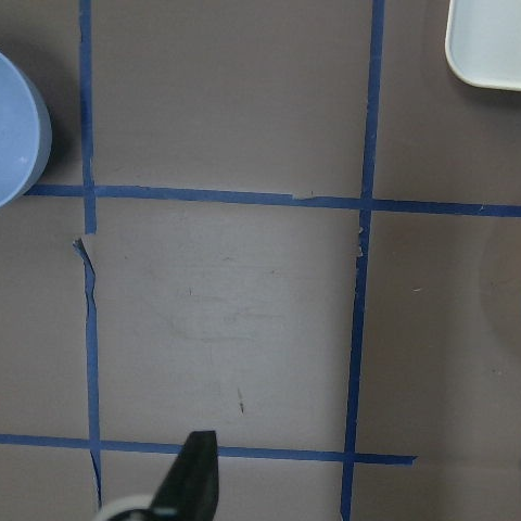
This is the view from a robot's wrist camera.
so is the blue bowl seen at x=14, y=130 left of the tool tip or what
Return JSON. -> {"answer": true}
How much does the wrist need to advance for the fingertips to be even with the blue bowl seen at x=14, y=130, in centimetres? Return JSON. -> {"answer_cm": 27.4}
